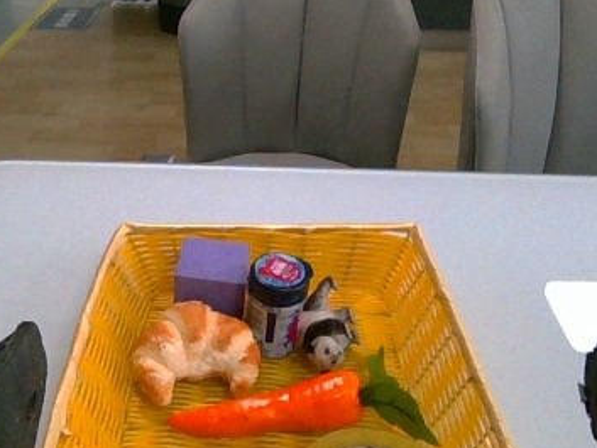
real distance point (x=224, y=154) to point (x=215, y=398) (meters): 0.922
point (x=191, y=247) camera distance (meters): 0.568
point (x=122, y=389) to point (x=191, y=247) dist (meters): 0.131
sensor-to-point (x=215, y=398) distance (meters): 0.514
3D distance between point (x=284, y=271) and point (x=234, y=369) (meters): 0.083
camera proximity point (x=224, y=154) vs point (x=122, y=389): point (x=122, y=389)
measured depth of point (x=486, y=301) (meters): 0.647
